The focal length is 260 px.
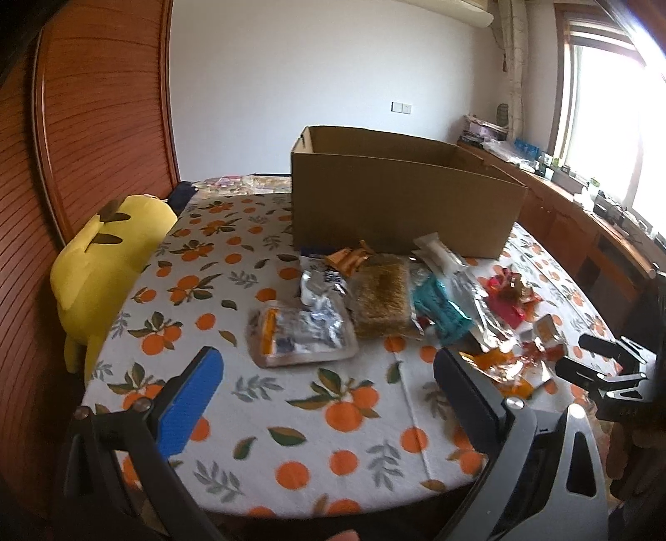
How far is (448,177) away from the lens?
247 millimetres

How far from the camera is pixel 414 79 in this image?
5.038ft

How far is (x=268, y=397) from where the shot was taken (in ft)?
0.556

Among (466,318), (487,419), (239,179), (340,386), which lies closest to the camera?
(487,419)

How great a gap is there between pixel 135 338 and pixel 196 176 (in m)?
2.145

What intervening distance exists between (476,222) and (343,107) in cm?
186.2

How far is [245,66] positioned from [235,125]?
0.497m

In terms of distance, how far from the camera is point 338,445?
0.472 ft

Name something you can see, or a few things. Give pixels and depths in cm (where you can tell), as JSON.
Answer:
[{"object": "yellow plush toy", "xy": [108, 266]}, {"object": "wooden slatted door", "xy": [83, 125]}, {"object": "open cardboard box", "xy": [399, 208], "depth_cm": 27.3}, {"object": "wooden cabinet", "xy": [582, 233]}, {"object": "teal packet", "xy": [439, 310], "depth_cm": 21.6}, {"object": "brown packet", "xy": [381, 299], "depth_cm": 22.4}]

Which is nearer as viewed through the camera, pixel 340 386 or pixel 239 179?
pixel 340 386

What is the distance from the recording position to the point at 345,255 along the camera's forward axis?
0.873ft

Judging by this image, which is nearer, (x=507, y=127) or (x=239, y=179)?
(x=239, y=179)

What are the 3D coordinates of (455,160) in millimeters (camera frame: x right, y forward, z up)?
(246, 429, 229)

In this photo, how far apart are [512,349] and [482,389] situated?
0.547 ft

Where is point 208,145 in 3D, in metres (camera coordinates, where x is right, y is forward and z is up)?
(-0.998, 1.717, 1.065)

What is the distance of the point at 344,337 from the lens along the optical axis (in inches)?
8.09

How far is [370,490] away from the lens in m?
0.118

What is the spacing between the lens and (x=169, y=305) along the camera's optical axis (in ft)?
0.750
